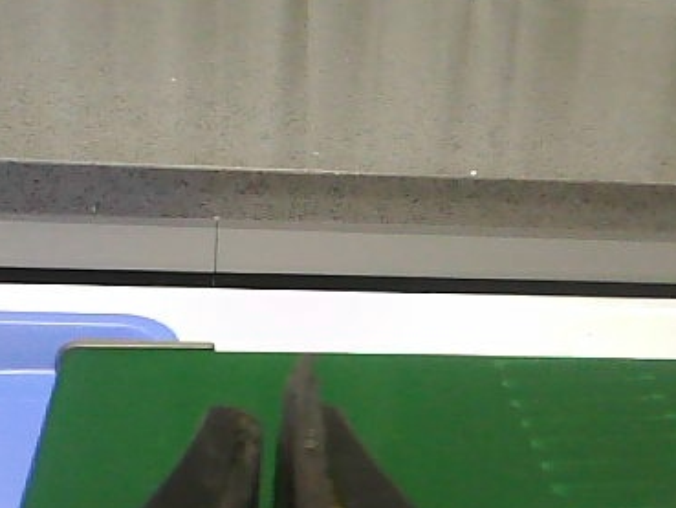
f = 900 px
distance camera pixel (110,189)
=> Roughly 60.2 cm from the viewpoint.
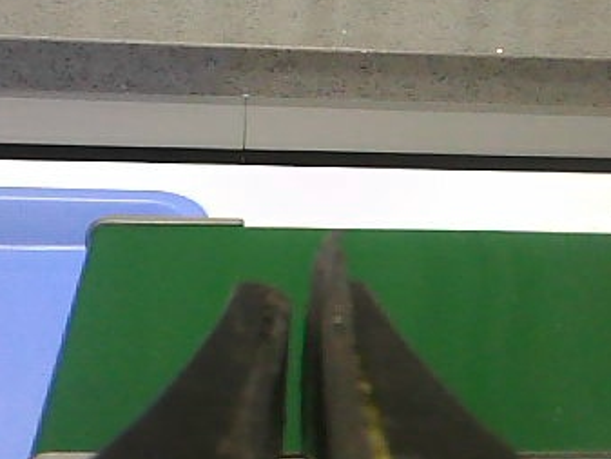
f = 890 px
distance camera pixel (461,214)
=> Roughly 61.2 cm from the viewpoint.
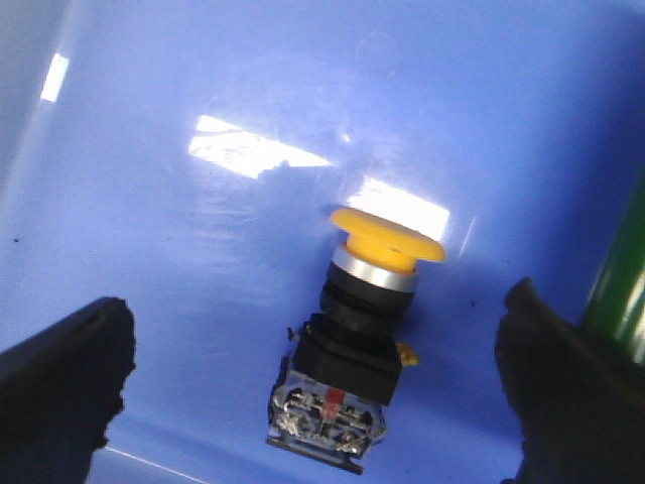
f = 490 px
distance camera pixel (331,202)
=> Roughly 18.2 cm from the viewpoint.
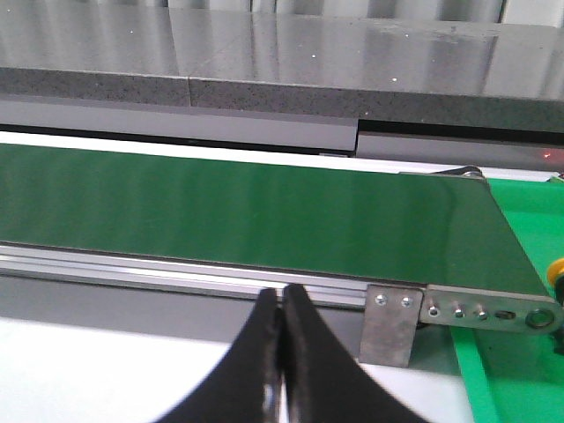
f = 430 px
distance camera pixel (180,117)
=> Roughly 59.5 cm from the viewpoint.
